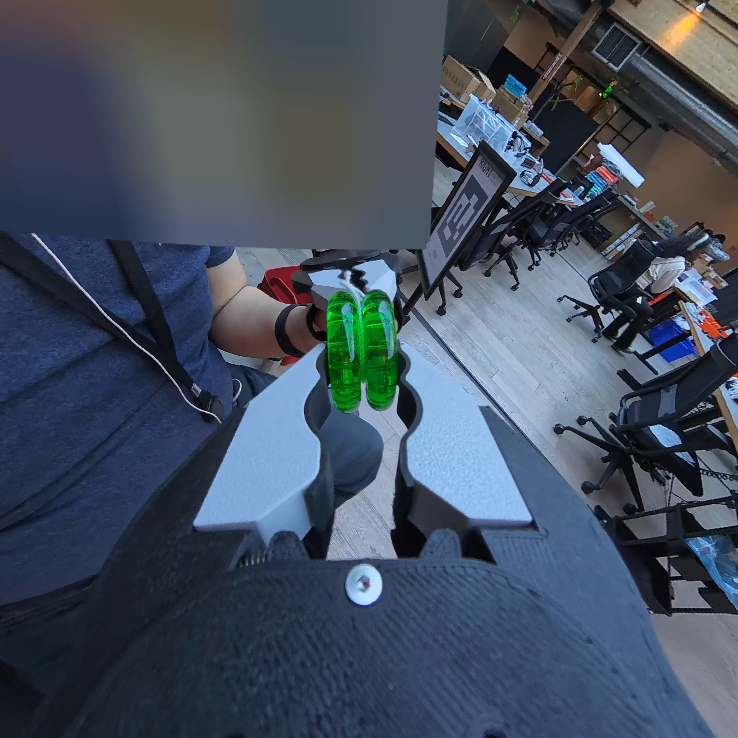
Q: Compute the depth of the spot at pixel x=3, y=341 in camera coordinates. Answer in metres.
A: About 0.185 m.
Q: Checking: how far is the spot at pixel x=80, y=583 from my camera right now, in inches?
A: About 12.4 in.
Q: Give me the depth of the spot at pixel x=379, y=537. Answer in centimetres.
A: About 113.8 cm.
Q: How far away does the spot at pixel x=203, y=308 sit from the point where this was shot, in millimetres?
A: About 333 mm.
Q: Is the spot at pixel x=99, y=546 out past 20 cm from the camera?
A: Yes.
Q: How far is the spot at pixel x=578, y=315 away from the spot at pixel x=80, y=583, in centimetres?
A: About 432.6 cm.
